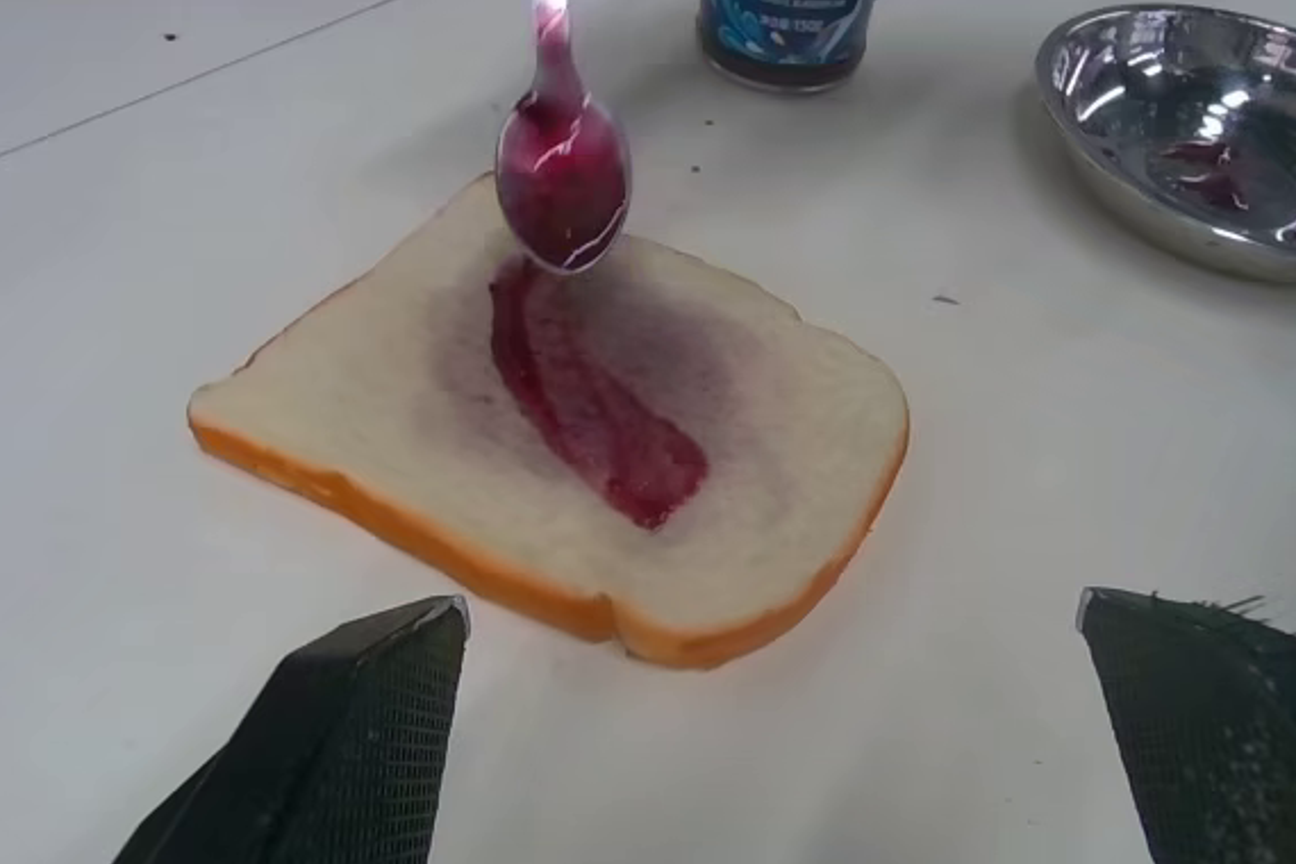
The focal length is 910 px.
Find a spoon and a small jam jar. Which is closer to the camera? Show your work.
Spoon: at (562, 162), depth ≈ 17.5 cm
Small jam jar: at (787, 32), depth ≈ 28.0 cm
Depths: 17.5 < 28.0
Answer: spoon
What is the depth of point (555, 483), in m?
0.18
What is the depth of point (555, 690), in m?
0.17
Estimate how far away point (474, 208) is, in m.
0.23
